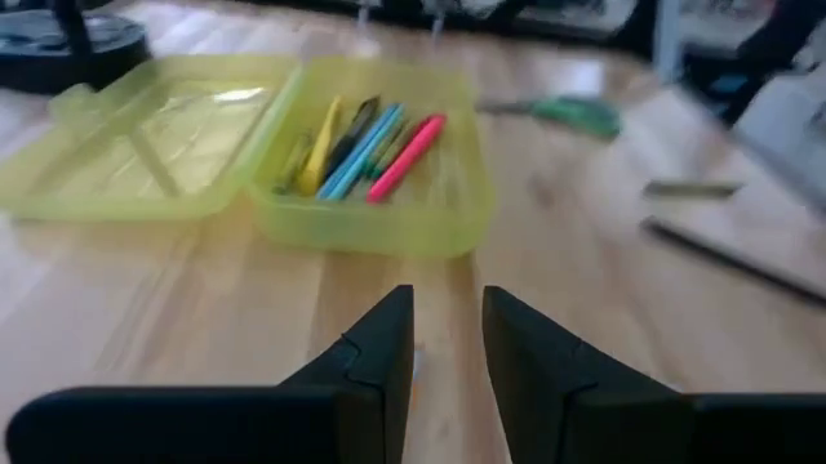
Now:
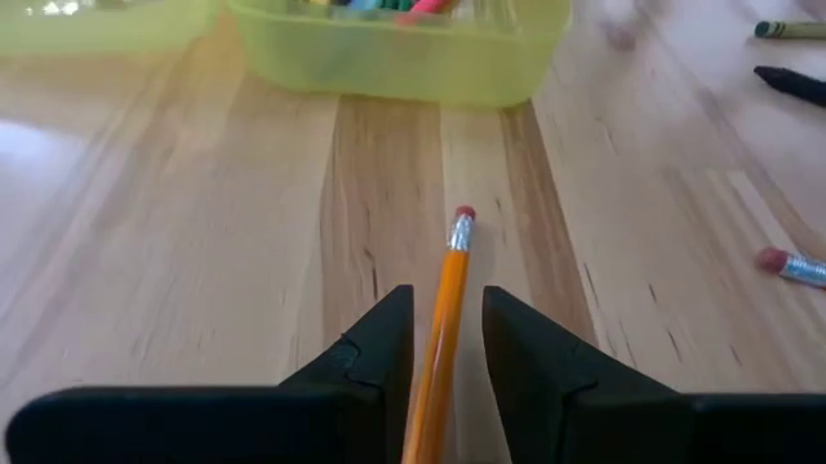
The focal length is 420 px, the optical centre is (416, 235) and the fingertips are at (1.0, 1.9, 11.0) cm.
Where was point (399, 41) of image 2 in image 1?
[369, 219]
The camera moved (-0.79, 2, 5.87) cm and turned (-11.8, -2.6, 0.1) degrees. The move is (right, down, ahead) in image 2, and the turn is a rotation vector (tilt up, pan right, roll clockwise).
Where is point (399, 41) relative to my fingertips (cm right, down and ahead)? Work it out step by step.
In image 1: (369, 219)
Lens distortion: small
With the camera's turn undone = (369, 219) rotated by (11.8, 2.6, -0.1) degrees = (387, 131)
Shift in y = 131 - 41 = 90 px
Pixels from centre = 131 - 235 = -104 px
Depth = (focal length × move down - pixels from centre × move ahead) / shift = (420 × 2 - (-104) × 5.87) / 90 = (840 - (-610.48)) / 90 = 1450.48 / 90 = 16.1 cm
Right of the camera = (x - centre x) × depth / focal length = (399 - 416) × 16.1 / 420 = -0.7 cm
Down from the camera = (y - centre y) × depth / focal length = (41 - 235) × 16.1 / 420 = -7.4 cm
From the fingertips = (right, down, depth) - fingertips = (-0.7, -7.4, 16.1) - (1.0, 1.9, 11.0) = (-1.7, -9.3, 5.1) cm
Between the fingers? no
